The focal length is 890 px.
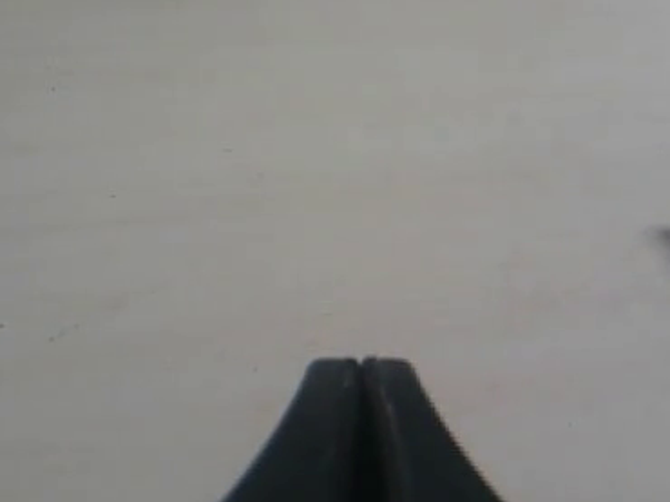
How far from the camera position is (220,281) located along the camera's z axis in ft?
1.31

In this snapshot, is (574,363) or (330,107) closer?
(574,363)

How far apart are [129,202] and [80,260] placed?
47 mm

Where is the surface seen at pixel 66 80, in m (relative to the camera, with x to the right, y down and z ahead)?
(-0.161, -0.102, 0.534)

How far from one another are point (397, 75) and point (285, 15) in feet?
0.36

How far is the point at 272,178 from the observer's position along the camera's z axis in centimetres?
46.3

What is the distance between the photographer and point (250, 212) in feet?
1.44

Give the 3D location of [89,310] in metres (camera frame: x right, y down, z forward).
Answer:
(-0.103, 0.025, 0.383)

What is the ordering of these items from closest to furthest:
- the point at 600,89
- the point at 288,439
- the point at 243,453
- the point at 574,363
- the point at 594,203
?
the point at 288,439 → the point at 243,453 → the point at 574,363 → the point at 594,203 → the point at 600,89

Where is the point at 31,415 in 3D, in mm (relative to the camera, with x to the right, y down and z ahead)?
(-112, 60, 340)

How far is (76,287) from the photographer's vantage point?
0.39m

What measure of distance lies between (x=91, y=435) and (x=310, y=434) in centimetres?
25.8

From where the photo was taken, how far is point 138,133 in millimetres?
491

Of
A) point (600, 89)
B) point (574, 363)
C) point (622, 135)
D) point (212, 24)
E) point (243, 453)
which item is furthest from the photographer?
point (212, 24)

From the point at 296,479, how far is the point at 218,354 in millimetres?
284

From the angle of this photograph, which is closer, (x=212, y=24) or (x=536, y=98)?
(x=536, y=98)

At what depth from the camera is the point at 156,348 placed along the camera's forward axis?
1.206 ft

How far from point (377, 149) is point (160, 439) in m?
0.22

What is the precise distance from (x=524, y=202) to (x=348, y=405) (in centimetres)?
37.1

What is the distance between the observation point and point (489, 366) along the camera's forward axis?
36.7cm

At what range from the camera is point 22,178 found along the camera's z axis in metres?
0.45

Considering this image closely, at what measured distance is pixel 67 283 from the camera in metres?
0.40

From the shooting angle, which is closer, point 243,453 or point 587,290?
point 243,453
